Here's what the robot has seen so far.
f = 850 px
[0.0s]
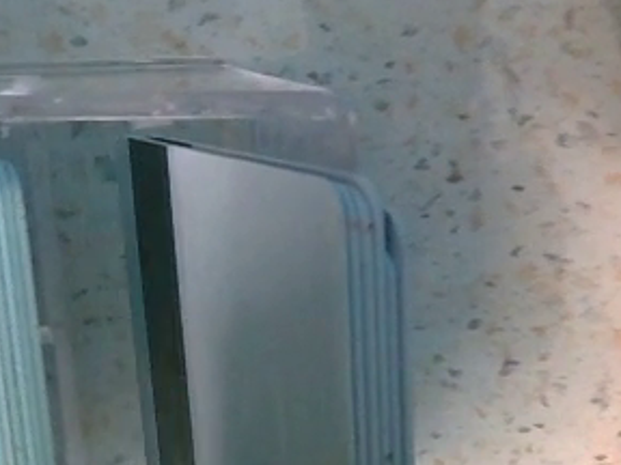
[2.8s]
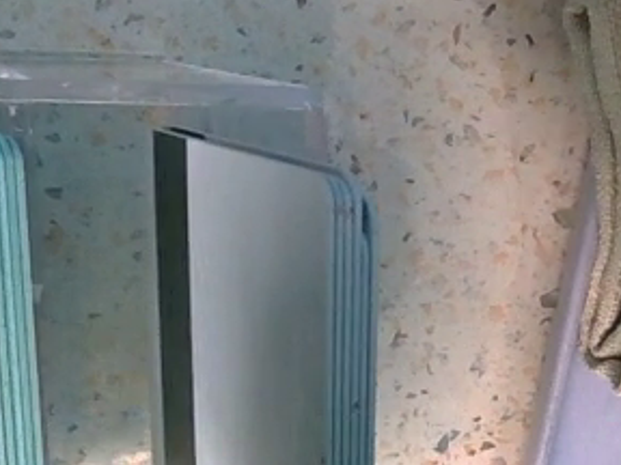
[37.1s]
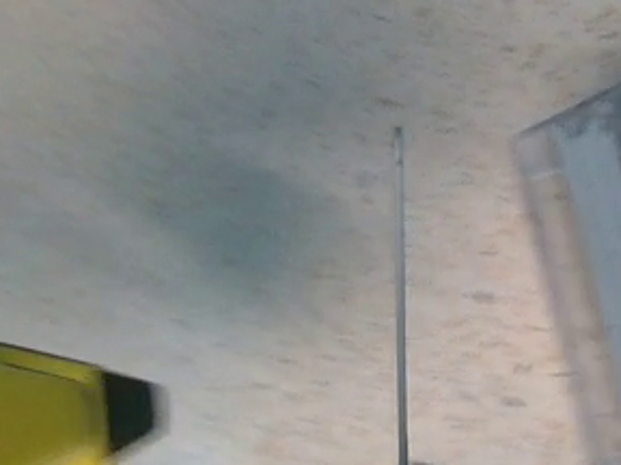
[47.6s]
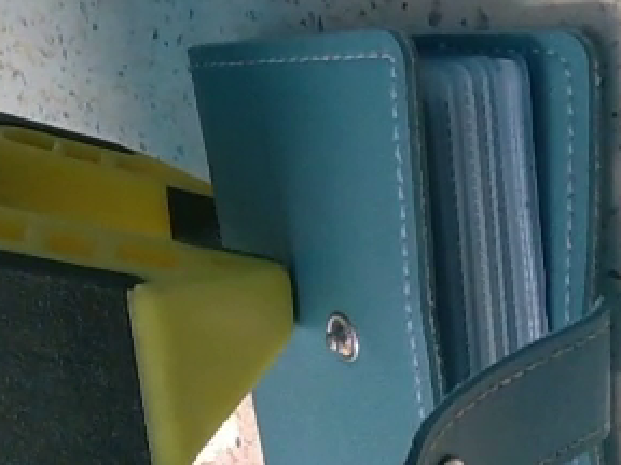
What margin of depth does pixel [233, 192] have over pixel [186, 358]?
1.1 inches.
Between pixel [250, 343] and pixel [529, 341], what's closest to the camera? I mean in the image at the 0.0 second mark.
Pixel [250, 343].
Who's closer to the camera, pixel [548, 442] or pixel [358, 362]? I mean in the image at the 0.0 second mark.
Pixel [358, 362].
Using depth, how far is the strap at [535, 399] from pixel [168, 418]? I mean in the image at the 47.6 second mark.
2.2 inches.
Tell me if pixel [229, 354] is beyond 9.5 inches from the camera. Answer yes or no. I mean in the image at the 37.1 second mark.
Yes.
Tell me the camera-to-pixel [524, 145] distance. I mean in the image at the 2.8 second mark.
6.4 inches.
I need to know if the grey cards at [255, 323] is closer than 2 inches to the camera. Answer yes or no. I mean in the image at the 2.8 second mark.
No.
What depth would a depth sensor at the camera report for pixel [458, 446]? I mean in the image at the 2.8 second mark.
6.9 inches.
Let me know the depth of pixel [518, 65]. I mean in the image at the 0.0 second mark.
5.3 inches.
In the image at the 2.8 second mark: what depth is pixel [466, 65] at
6.2 inches.
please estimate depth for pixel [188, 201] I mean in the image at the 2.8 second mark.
4.7 inches.
